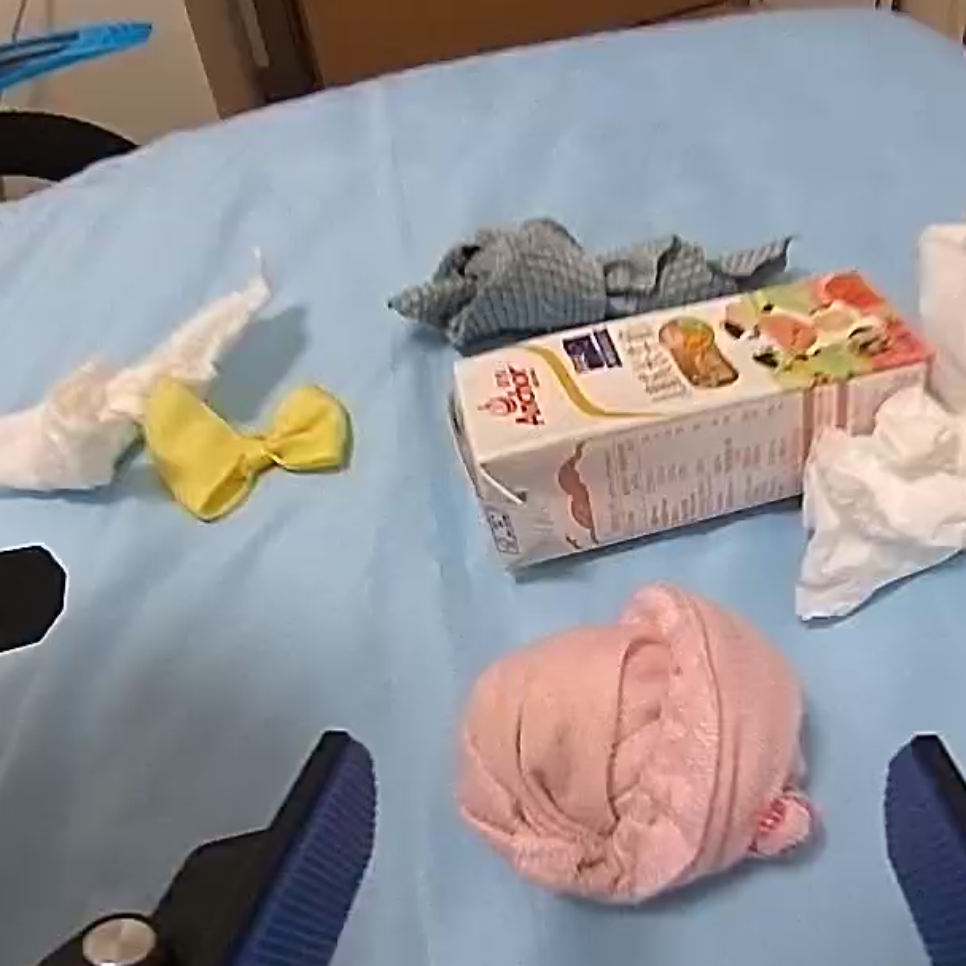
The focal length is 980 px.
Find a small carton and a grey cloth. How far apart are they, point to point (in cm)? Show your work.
Small carton: pixel (634, 427), depth ≈ 23.5 cm
Grey cloth: pixel (502, 284), depth ≈ 29.7 cm
Offset across the image ≈ 6.4 cm
Depth offset = 29.7 - 23.5 = 6.2 cm
Total distance = √(offset across the image² + depth offset²) = √(6.4² + 6.2²) = 8.9 cm
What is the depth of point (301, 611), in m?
0.26
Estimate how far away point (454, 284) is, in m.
0.31
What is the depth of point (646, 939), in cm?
19.6
